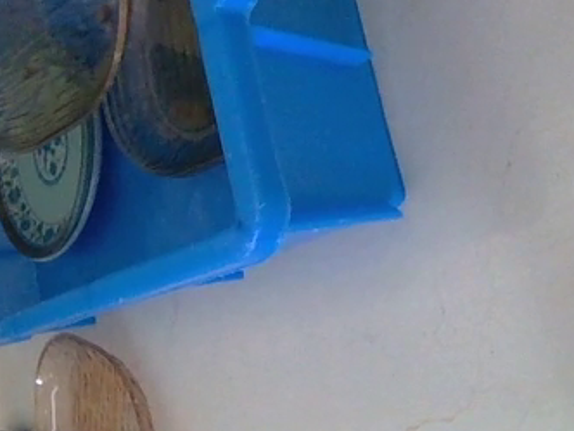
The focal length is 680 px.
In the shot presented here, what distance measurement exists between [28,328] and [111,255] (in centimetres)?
12.3

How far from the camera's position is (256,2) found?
0.21m

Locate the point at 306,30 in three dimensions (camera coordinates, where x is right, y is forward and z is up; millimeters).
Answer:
(7, 249, 67)

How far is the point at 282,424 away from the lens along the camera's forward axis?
0.33 meters

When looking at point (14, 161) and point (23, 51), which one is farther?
point (14, 161)

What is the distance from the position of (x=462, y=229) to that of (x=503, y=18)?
78 millimetres

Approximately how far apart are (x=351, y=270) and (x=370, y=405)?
5.9 centimetres

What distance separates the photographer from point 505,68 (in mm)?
246

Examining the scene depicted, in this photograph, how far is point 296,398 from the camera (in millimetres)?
326

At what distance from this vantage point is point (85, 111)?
26.7cm

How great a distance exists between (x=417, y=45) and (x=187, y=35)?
0.13m

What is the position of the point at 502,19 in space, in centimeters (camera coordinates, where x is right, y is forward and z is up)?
(7.7, 24.6, 7.0)

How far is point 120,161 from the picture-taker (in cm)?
41.6

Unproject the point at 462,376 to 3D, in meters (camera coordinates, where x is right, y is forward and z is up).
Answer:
(0.068, 0.263, -0.062)

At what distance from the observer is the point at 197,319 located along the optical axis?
37.7cm

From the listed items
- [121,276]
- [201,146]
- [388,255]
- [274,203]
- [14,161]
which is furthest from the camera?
[14,161]

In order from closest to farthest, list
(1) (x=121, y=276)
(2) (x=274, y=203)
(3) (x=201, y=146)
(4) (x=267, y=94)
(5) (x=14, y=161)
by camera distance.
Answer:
(2) (x=274, y=203) < (4) (x=267, y=94) < (1) (x=121, y=276) < (3) (x=201, y=146) < (5) (x=14, y=161)

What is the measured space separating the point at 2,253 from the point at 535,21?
0.40 metres

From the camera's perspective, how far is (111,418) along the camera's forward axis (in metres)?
0.45

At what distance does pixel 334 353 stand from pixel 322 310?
0.02 meters

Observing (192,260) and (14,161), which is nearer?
(192,260)

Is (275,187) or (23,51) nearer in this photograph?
(275,187)

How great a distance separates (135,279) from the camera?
24.1cm
